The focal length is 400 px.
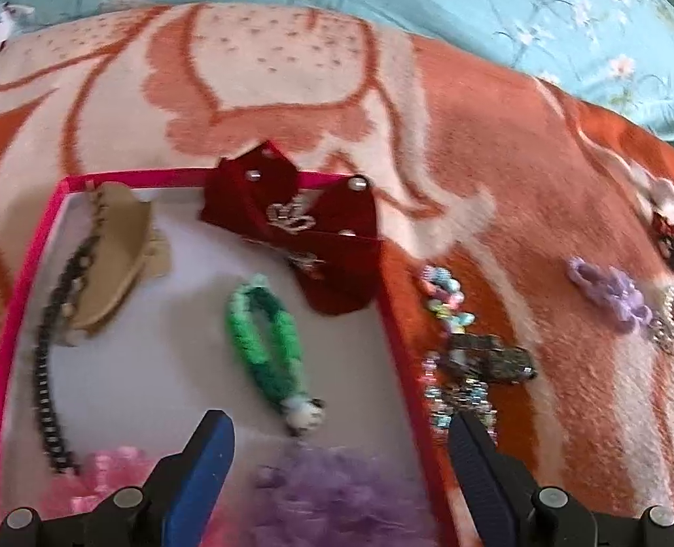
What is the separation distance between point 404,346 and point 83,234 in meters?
0.21

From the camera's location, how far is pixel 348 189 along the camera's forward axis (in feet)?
0.77

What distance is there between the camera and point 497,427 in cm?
22.4

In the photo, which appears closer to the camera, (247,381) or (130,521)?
(130,521)

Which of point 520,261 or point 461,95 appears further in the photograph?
point 461,95

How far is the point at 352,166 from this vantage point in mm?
339

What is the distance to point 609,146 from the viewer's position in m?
0.49

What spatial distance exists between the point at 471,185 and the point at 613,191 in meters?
0.21

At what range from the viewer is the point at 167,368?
7.55 inches

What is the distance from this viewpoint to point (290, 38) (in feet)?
1.26

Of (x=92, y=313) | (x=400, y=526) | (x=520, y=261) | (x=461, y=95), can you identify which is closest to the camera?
(x=400, y=526)

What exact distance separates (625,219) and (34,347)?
0.54m

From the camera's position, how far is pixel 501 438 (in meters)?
0.22

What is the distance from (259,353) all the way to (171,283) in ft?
0.25

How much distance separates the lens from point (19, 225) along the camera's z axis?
8.89 inches

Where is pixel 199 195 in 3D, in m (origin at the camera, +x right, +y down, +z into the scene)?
(-0.095, -0.056, 0.266)

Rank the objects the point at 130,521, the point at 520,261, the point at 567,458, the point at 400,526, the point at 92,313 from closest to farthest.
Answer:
the point at 130,521 < the point at 400,526 < the point at 92,313 < the point at 567,458 < the point at 520,261

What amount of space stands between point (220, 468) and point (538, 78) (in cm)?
60.5

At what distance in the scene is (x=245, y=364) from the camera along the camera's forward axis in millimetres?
200

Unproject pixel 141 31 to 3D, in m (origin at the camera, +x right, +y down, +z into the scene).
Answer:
(-0.212, -0.272, 0.348)

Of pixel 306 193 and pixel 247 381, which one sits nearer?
pixel 247 381

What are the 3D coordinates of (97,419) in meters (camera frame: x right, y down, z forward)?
(-0.118, 0.069, 0.164)

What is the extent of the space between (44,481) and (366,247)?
0.21 m
